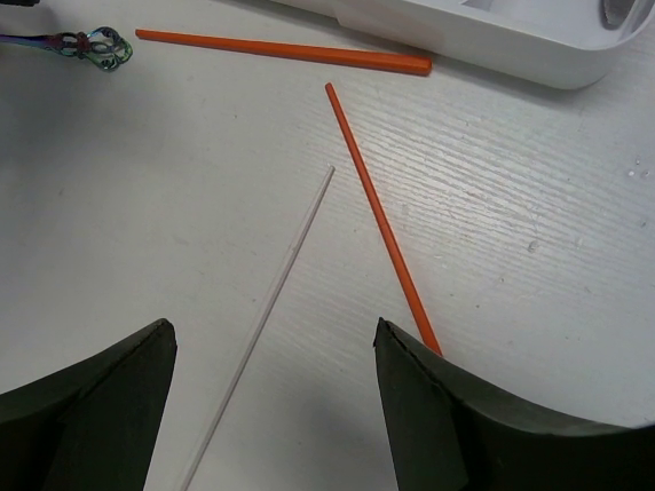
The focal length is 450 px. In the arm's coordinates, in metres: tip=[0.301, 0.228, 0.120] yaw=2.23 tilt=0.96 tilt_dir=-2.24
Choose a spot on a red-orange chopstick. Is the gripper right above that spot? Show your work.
Red-orange chopstick: at (353, 57)
Where the gripper would land: (344, 318)
Gap right in the image ≈ 0.006 m
Gap up in the image ≈ 0.141 m
Image right, in the arm's axes = (cos(yaw), sin(yaw)) = (cos(2.23), sin(2.23)) = (-0.612, 0.790)
Image up, in the arm's axes = (-sin(yaw), cos(yaw)) = (-0.790, -0.612)
Move = gap right × image right + gap up × image up = 0.006 × (-0.612, 0.790) + 0.141 × (-0.790, -0.612) = (-0.115, -0.082) m
New position = tip + move = (0.301, 0.228) + (-0.115, -0.082) = (0.186, 0.146) m
Distance to move = √((-0.115)² + (-0.082)²) = 0.141 m
Lined up (within 0.02 m)? 0.141 ≥ 0.02, so no
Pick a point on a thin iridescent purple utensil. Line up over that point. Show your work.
Thin iridescent purple utensil: at (103, 46)
Where the gripper would land: (344, 318)
Gap right in the image ≈ -0.162 m
Gap up in the image ≈ 0.178 m
Image right, in the arm's axes = (cos(yaw), sin(yaw)) = (cos(2.23), sin(2.23)) = (-0.612, 0.790)
Image up, in the arm's axes = (-sin(yaw), cos(yaw)) = (-0.790, -0.612)
Move = gap right × image right + gap up × image up = -0.162 × (-0.612, 0.790) + 0.178 × (-0.790, -0.612) = (-0.041, -0.237) m
New position = tip + move = (0.301, 0.228) + (-0.041, -0.237) = (0.260, -0.009) m
Distance to move = √((-0.041)² + (-0.237)²) = 0.241 m
Lined up before the move (within 0.02 m)? 0.241 ≥ 0.02, so no
